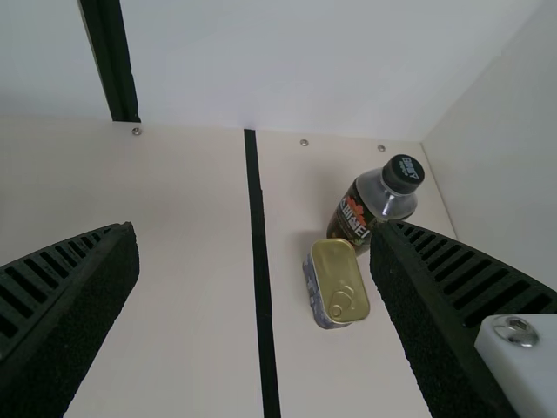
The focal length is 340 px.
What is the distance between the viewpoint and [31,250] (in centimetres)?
38.4

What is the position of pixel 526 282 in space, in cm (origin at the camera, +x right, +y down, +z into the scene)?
(5.5, 1.6, 7.5)

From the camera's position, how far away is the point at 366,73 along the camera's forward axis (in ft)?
1.574

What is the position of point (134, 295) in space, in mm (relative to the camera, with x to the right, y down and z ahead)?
(-163, 98, 383)

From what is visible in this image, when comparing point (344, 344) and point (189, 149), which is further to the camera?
point (189, 149)

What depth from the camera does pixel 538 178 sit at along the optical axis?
411 mm

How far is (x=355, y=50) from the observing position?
1.461 feet

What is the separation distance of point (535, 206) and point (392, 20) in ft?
0.939

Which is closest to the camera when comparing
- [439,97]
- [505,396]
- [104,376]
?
[505,396]

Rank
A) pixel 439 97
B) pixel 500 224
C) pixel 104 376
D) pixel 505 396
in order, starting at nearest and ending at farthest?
pixel 505 396 < pixel 104 376 < pixel 500 224 < pixel 439 97

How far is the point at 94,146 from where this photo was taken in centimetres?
47.2

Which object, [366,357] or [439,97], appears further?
[439,97]

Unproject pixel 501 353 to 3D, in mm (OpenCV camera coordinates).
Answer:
(38, 25, 57)

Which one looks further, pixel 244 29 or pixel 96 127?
pixel 96 127

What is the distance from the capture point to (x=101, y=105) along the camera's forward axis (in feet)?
1.566

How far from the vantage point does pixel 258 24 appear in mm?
400

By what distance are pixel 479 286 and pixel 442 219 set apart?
51.4cm

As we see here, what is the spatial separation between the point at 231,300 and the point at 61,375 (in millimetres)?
341

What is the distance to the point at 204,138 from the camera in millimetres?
521

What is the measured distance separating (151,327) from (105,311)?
12.21 inches

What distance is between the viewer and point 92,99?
0.467 meters

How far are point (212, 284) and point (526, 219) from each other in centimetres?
39.7

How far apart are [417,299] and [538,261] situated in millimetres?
436
